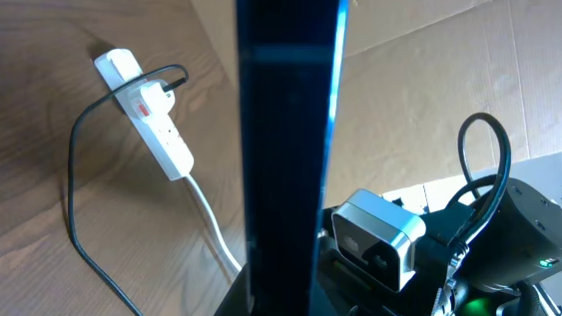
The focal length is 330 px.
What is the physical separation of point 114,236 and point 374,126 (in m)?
0.677

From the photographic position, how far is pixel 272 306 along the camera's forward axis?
63 millimetres

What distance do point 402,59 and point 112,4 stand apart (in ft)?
2.003

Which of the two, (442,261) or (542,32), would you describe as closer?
(442,261)

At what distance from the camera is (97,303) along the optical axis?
1.093 feet

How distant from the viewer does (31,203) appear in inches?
11.99

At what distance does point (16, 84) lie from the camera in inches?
12.91

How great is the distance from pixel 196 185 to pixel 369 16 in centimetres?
53.9

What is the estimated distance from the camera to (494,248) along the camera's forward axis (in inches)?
8.17

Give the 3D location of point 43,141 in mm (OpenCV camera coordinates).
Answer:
(-249, -18, 335)

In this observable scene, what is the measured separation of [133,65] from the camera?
0.464m

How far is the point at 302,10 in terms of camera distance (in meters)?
0.040

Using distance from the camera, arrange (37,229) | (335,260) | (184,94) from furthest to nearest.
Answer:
(184,94)
(37,229)
(335,260)

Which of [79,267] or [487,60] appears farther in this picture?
[487,60]

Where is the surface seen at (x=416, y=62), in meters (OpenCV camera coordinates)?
(0.318, -0.224, 0.765)

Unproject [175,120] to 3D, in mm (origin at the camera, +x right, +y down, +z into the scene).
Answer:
(-190, -68, 581)

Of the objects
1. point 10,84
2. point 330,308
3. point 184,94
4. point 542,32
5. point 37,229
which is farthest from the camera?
point 542,32

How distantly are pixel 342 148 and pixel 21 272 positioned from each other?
0.757 metres

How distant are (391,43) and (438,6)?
4.58 inches

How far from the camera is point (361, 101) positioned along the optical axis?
835 millimetres

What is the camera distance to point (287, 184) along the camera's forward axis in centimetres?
5.1

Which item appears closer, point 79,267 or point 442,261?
point 442,261

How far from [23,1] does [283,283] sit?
47.2 centimetres
